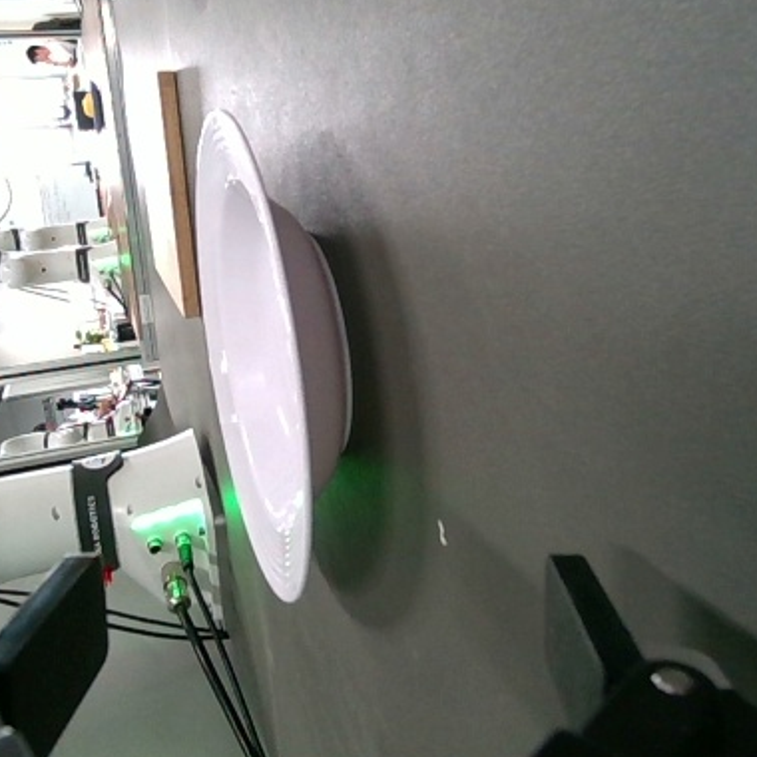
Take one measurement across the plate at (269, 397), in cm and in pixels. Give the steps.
True size ≈ 15.6 cm
Opposite edges: (252, 151), (306, 578)
Apparent size = √((306 − 252)² + (578 − 151)²) = 430 px
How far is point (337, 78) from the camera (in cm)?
28.3
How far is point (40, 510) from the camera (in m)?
0.804
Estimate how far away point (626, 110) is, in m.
0.140
